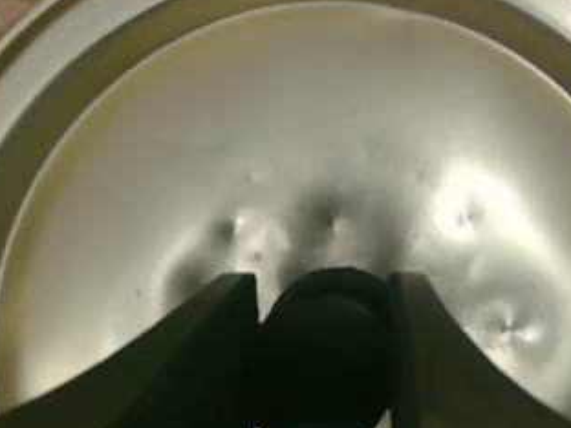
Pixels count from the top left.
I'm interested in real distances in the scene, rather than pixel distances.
A straight line from the point at (150,99) to the point at (506,147) would be 7 cm long.
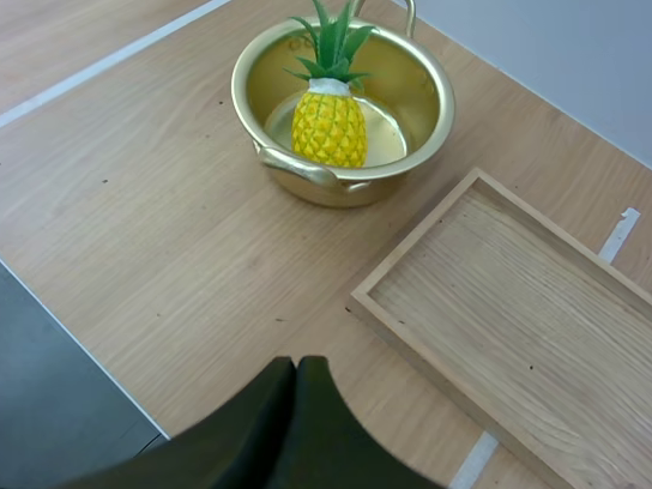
A straight line from the open pot at (373,186) to the tray at (541,320) would be 16 cm long.
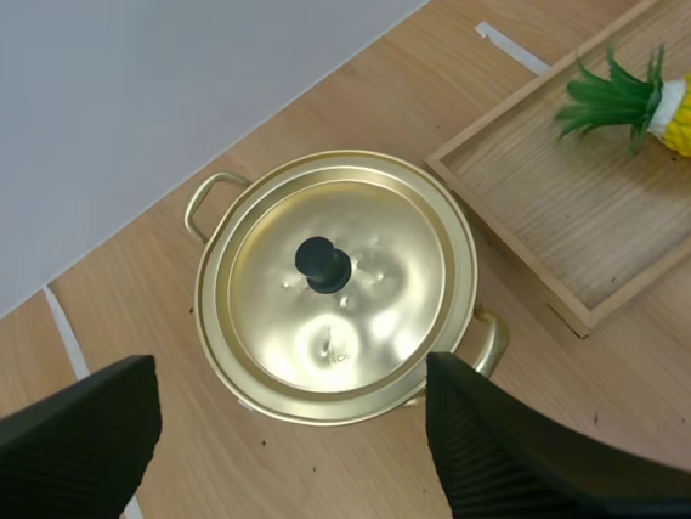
A straight line from the black knob at (322,264) to the lid at (358,317) would be 4 cm long.
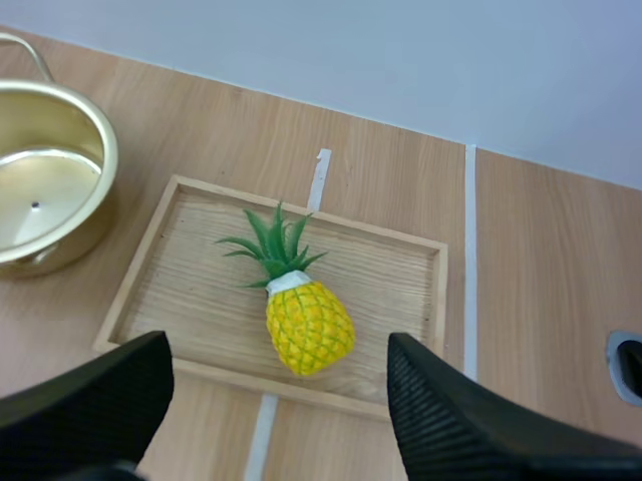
A straight line from the pineapple at (307,326) to the wooden tray at (397,286) would be 12 cm long.
